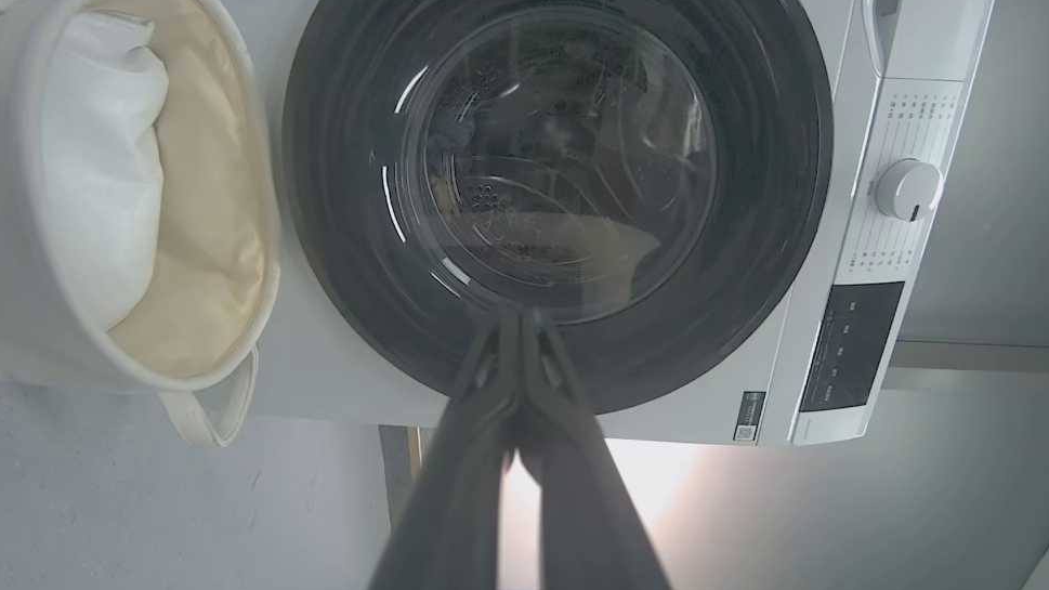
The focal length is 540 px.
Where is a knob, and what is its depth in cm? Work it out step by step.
Location: (909, 184)
Edge pixels: (898, 217), (917, 160)
Size in the image = √((917 - 898)² + (217 - 160)²) = 60 px
Physical size ≈ 5.0 cm
Depth = focal length × physical size / size in the image = 540 × 5.0 / 60 = 45.0 cm
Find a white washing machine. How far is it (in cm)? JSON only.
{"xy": [616, 83], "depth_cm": 48.7}
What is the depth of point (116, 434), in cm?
61.2
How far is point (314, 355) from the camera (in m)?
0.60
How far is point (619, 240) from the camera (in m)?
0.52
